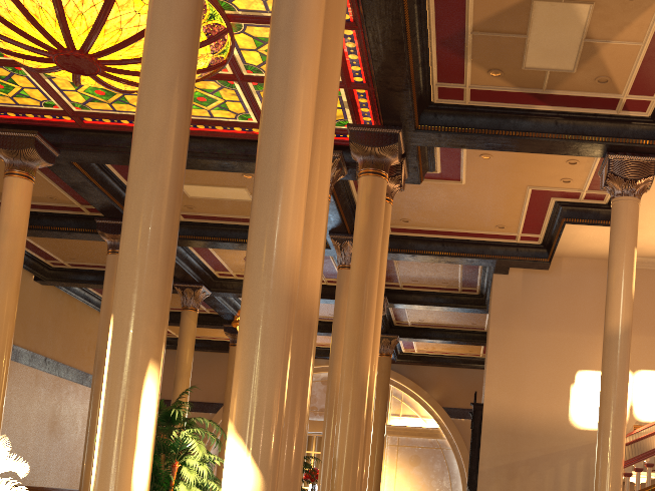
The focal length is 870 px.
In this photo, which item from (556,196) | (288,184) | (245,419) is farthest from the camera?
(556,196)

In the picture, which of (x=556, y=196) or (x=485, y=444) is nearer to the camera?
(x=556, y=196)

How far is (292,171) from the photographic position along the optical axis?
5990 mm

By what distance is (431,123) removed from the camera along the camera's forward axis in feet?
36.2

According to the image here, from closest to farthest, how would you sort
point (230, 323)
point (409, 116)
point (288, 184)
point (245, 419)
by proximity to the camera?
point (245, 419) < point (288, 184) < point (409, 116) < point (230, 323)

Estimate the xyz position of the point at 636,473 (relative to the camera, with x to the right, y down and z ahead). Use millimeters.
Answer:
(3755, 2699, 9947)

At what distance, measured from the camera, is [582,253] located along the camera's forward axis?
16.1 m

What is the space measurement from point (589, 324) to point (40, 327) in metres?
12.6

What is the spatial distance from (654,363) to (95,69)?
1066 cm

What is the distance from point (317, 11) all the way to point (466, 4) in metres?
3.06

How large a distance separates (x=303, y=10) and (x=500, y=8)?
331cm

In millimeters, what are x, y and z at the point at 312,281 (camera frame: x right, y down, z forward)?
(-111, 266, 6658)

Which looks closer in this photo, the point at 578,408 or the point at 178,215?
the point at 178,215

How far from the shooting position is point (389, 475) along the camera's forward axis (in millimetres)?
26434

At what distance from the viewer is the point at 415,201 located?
14.3 meters

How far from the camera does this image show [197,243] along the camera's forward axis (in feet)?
55.0

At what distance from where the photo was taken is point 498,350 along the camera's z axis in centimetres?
1610

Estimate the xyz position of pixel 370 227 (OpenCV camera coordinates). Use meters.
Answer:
(0.51, -0.21, 10.84)

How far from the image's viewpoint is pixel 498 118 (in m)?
10.9

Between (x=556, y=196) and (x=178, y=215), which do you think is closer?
(x=178, y=215)

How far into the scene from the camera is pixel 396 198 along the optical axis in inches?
561

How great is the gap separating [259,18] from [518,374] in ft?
28.8

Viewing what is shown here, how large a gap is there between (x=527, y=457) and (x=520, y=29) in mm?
8759
